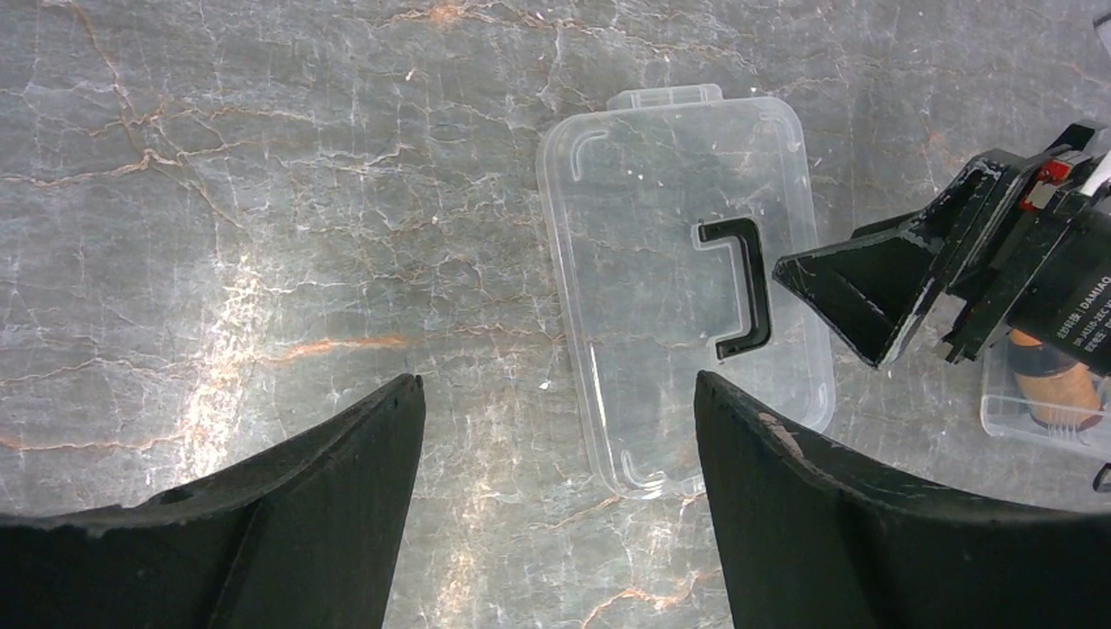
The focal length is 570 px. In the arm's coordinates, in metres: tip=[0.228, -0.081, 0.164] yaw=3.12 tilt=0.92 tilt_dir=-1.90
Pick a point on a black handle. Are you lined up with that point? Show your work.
Black handle: pixel (738, 228)
Going straight down, the gripper lands at: (449, 346)
Offset right in the picture ≈ 0.181 m
Offset up in the picture ≈ 0.068 m
Picture right, in the arm's axes = (cos(yaw), sin(yaw)) = (cos(3.12), sin(3.12)) = (-1.000, 0.022)
Picture up, in the arm's axes = (-sin(yaw), cos(yaw)) = (-0.022, -1.000)
Move = offset right × picture right + offset up × picture up = 0.181 × (-1.000, 0.022) + 0.068 × (-0.022, -1.000) = (-0.182, -0.064) m
New position = tip + move = (0.228, -0.081) + (-0.182, -0.064) = (0.046, -0.145) m
Distance to move = √((-0.182)² + (-0.064)²) = 0.193 m
Lined up (within 0.02 m)? 0.193 ≥ 0.02, so no
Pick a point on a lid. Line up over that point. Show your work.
Lid: pixel (672, 164)
Going straight down, the gripper lands at: (449, 346)
Offset right in the picture ≈ 0.133 m
Offset up in the picture ≈ 0.104 m
Picture right, in the arm's axes = (cos(yaw), sin(yaw)) = (cos(3.12), sin(3.12)) = (-1.000, 0.022)
Picture up, in the arm's axes = (-sin(yaw), cos(yaw)) = (-0.022, -1.000)
Move = offset right × picture right + offset up × picture up = 0.133 × (-1.000, 0.022) + 0.104 × (-0.022, -1.000) = (-0.135, -0.101) m
New position = tip + move = (0.228, -0.081) + (-0.135, -0.101) = (0.093, -0.182) m
Distance to move = √((-0.135)² + (-0.101)²) = 0.169 m
Lined up already (within 0.02 m)? 0.169 ≥ 0.02, so no
